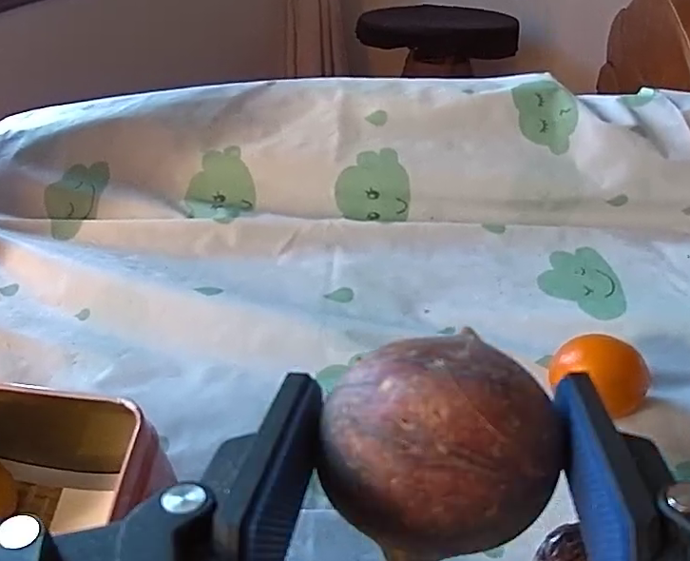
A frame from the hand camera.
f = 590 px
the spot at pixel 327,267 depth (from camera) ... 29.6 cm
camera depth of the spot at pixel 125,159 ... 34.7 cm
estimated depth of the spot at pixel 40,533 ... 7.2 cm
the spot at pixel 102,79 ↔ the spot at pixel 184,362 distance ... 137.0 cm
